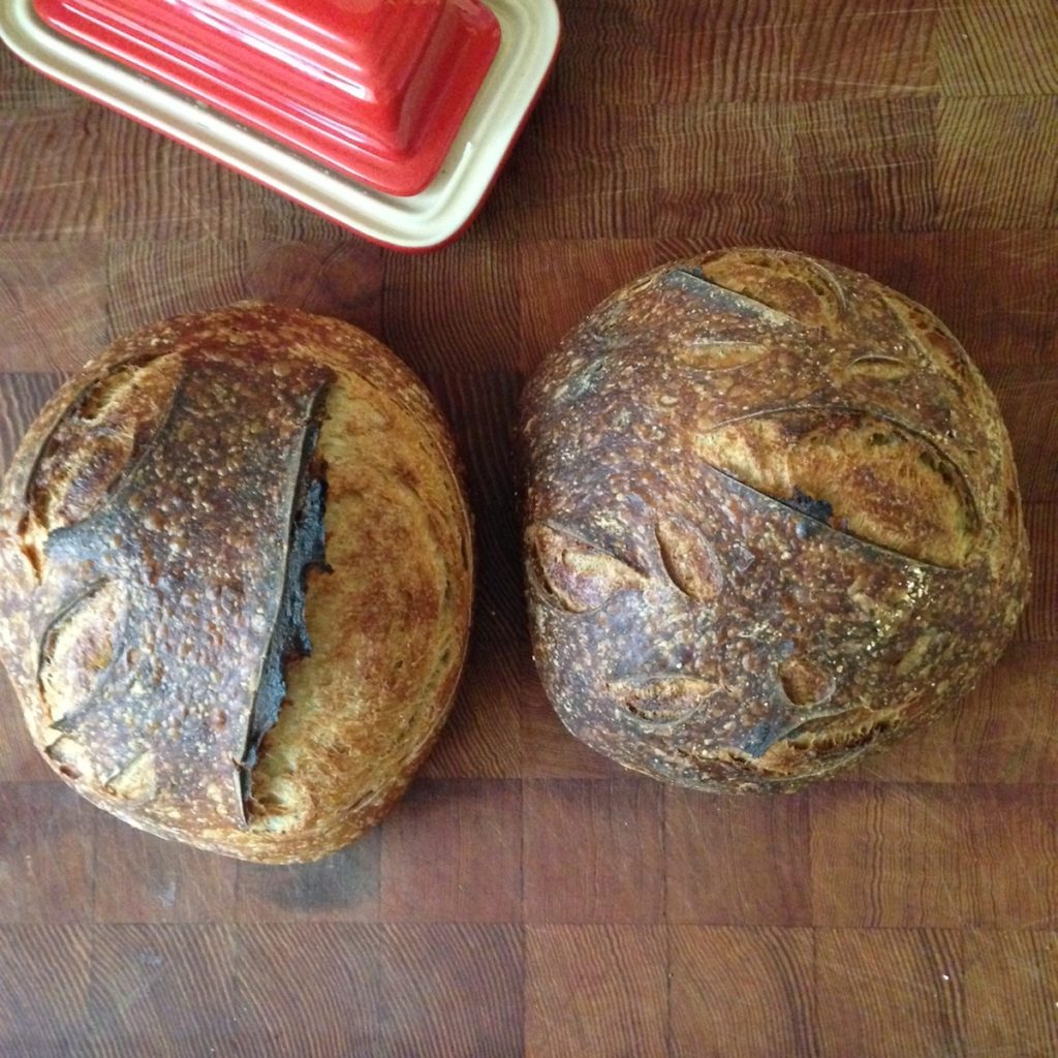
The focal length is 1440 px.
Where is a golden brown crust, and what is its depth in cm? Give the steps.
Location: (765, 521)
Edge pixels: (732, 787), (795, 254)
Apparent size = √((795 - 732)² + (787 - 254)²) = 537 px
Actual size ≈ 21.5 cm
Distance from the camera = focal length · actual size / apparent size = 1440 · 21.5 / 537 = 57.7 cm
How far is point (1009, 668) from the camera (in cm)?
66.6
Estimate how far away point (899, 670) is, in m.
0.576
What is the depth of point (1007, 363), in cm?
66.9
